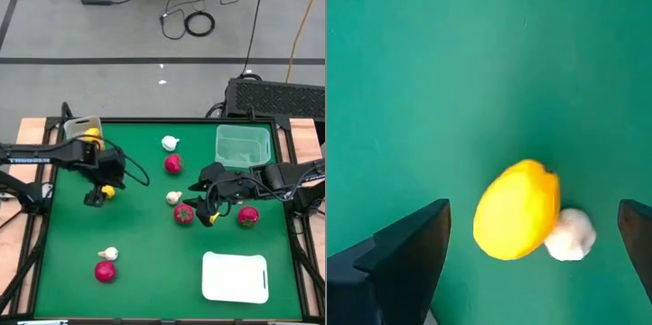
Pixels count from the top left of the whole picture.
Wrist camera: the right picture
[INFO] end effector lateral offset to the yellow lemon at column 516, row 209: 0.7 cm left
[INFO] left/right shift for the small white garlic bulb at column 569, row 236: 2.8 cm right
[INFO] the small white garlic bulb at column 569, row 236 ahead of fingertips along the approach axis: 7.0 cm
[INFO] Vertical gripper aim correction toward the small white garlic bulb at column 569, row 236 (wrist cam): Down
